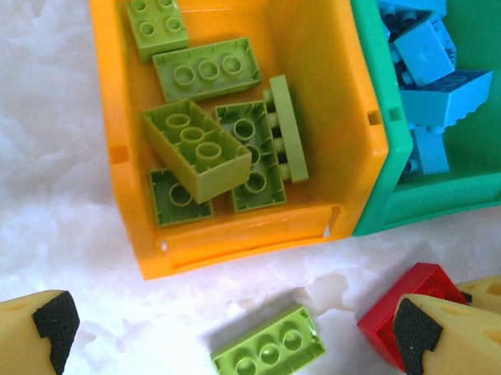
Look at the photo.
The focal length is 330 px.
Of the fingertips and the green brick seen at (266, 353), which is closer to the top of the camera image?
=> The fingertips
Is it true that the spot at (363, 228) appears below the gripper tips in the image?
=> No
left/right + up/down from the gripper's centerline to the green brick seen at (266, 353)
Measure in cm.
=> Right 2.0 cm, then down 10.2 cm
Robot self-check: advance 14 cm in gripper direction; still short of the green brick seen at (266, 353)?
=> No
